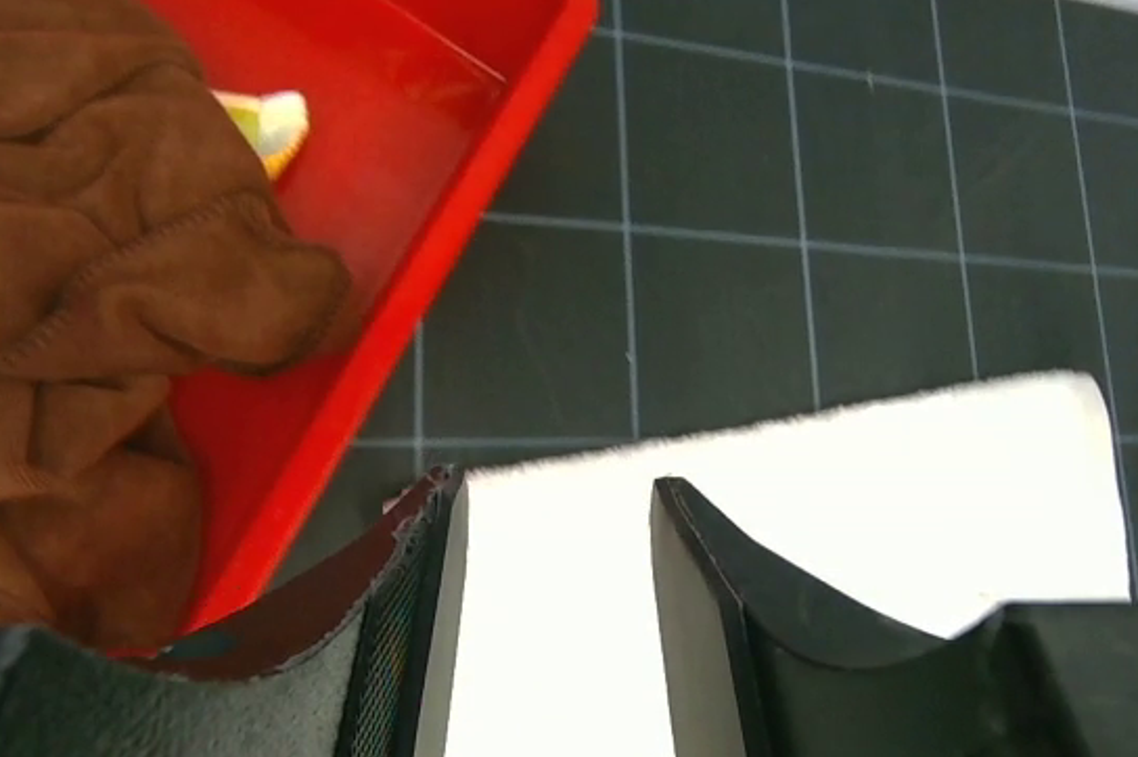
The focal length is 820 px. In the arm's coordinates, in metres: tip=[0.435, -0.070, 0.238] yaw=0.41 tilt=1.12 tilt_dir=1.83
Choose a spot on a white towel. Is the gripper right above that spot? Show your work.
White towel: at (944, 505)
Where the gripper would land: (411, 544)
Gap right in the picture ≈ 0.285 m
Gap up in the picture ≈ 0.023 m
Picture right, in the arm's axes = (cos(yaw), sin(yaw)) = (cos(0.41), sin(0.41)) = (0.917, 0.399)
Picture up, in the arm's axes = (-sin(yaw), cos(yaw)) = (-0.399, 0.917)
Move = gap right × picture right + gap up × picture up = 0.285 × (0.917, 0.399) + 0.023 × (-0.399, 0.917) = (0.252, 0.135) m
New position = tip + move = (0.435, -0.070) + (0.252, 0.135) = (0.687, 0.065) m
Length of the move = √(0.252² + 0.135²) = 0.286 m
Lined up (within 0.02 m)? 0.286 ≥ 0.02, so no
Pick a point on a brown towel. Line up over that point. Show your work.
Brown towel: at (103, 251)
Where the gripper would land: (411, 544)
Gap right in the picture ≈ -0.122 m
Gap up in the picture ≈ 0.101 m
Picture right, in the arm's axes = (cos(yaw), sin(yaw)) = (cos(0.41), sin(0.41)) = (0.917, 0.399)
Picture up, in the arm's axes = (-sin(yaw), cos(yaw)) = (-0.399, 0.917)
Move = gap right × picture right + gap up × picture up = -0.122 × (0.917, 0.399) + 0.101 × (-0.399, 0.917) = (-0.152, 0.044) m
New position = tip + move = (0.435, -0.070) + (-0.152, 0.044) = (0.283, -0.026) m
Length of the move = √((-0.152)² + 0.044²) = 0.158 m
Lined up before the move (within 0.02 m)? 0.158 ≥ 0.02, so no
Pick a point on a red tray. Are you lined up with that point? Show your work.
Red tray: at (429, 24)
Where the gripper would land: (411, 544)
Gap right in the picture ≈ -0.005 m (measured parallel to the ground, though from here the point appears right of the landing spot)
Gap up in the picture ≈ 0.242 m
Picture right, in the arm's axes = (cos(yaw), sin(yaw)) = (cos(0.41), sin(0.41)) = (0.917, 0.399)
Picture up, in the arm's axes = (-sin(yaw), cos(yaw)) = (-0.399, 0.917)
Move = gap right × picture right + gap up × picture up = -0.005 × (0.917, 0.399) + 0.242 × (-0.399, 0.917) = (-0.101, 0.220) m
New position = tip + move = (0.435, -0.070) + (-0.101, 0.220) = (0.334, 0.150) m
Length of the move = √((-0.101)² + 0.220²) = 0.242 m
Lined up (within 0.02 m)? 0.242 ≥ 0.02, so no
